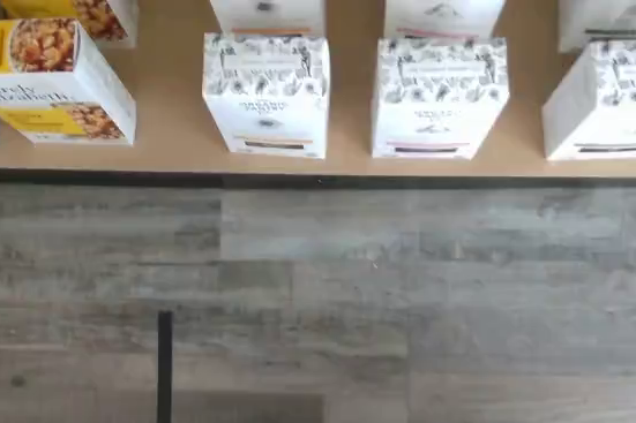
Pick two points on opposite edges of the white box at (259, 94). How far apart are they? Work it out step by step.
Physical size ≈ 12.3 cm
Edge pixels: (203, 92), (328, 98)
Size in the image = √((328 − 203)² + (98 − 92)²) = 125 px
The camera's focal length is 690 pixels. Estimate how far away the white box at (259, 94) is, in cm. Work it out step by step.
Depth = focal length × physical size / size in the image = 690 × 12.3 / 125 = 67.9 cm
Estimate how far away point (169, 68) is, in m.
0.888
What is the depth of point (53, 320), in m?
0.935
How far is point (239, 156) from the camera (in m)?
0.866
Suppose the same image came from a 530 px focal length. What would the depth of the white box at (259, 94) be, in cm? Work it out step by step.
Depth = focal length × physical size / size in the image = 530 × 12.3 / 125 = 52.2 cm
